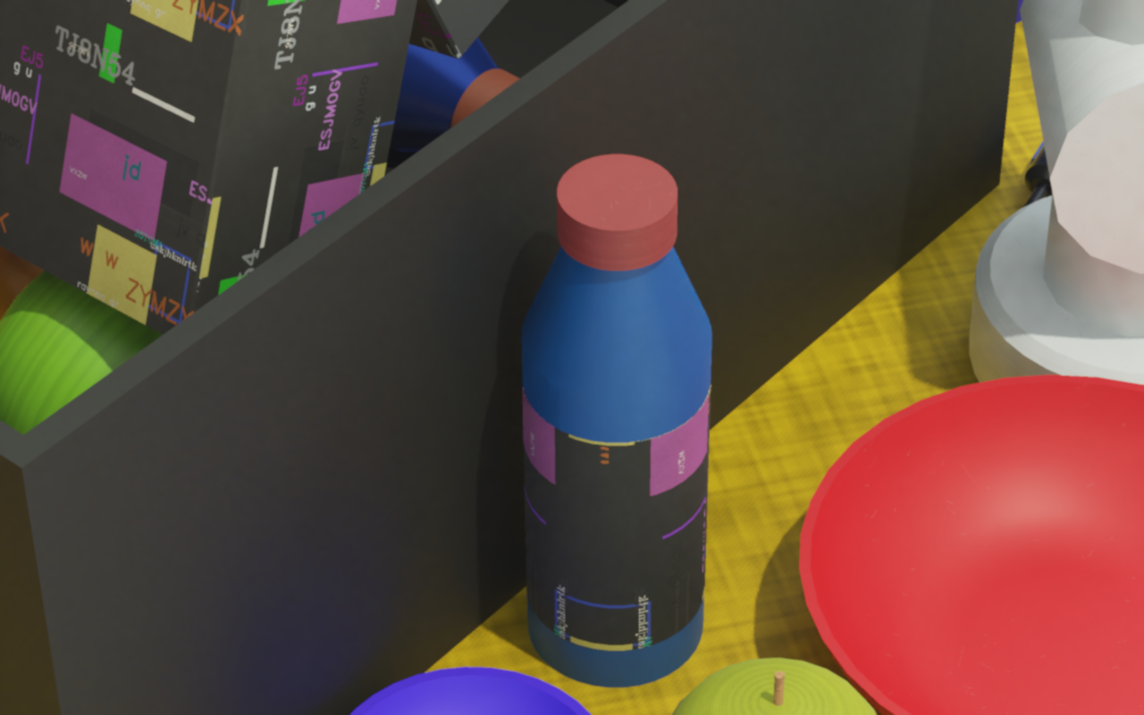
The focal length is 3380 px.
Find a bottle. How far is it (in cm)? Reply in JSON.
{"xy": [616, 433], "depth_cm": 86.2}
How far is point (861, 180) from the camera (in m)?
1.01
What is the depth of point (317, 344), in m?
0.82
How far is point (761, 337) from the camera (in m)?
1.00
